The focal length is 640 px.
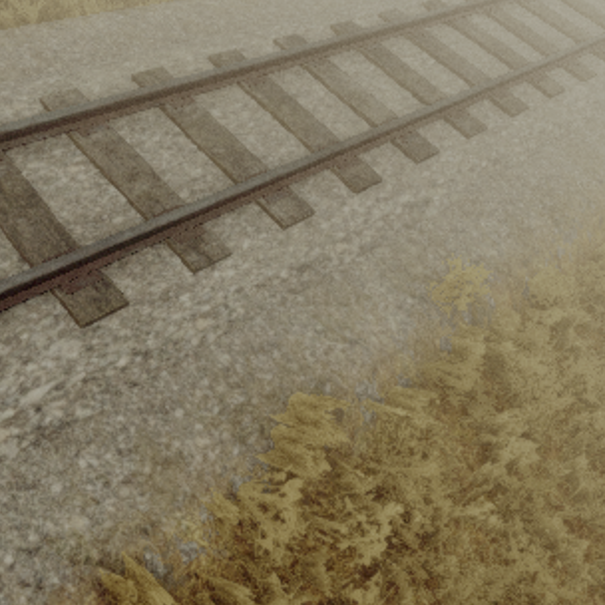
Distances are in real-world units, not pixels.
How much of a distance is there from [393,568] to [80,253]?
334 cm

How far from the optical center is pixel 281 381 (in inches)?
203

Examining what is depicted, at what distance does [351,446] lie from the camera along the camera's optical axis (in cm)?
540

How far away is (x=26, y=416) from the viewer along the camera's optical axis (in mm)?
4219

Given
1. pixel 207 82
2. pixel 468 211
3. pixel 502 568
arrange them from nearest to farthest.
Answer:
pixel 502 568
pixel 207 82
pixel 468 211

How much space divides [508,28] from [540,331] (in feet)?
19.9

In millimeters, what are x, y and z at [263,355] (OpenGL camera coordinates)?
(-338, -429, -5249)

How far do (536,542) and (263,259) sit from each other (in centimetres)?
327

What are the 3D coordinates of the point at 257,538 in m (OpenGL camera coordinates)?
(-0.33, -1.64, -4.48)

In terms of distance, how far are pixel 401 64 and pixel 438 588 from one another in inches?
250

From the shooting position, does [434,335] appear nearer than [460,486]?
No

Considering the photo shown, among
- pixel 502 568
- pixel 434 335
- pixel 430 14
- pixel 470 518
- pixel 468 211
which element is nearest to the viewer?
pixel 502 568

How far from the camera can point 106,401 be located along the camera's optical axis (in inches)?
179

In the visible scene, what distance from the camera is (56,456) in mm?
4211

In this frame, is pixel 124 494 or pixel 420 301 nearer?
pixel 124 494

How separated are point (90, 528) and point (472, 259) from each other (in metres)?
4.63

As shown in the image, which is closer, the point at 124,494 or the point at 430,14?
the point at 124,494

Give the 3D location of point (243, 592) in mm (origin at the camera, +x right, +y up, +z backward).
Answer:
(-404, -1908, -4239)

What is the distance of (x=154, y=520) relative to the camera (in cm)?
422

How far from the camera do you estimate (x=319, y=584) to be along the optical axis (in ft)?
15.4

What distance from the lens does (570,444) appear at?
6.35 m

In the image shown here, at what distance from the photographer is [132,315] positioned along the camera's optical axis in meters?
4.89

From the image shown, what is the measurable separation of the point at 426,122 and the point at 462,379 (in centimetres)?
350
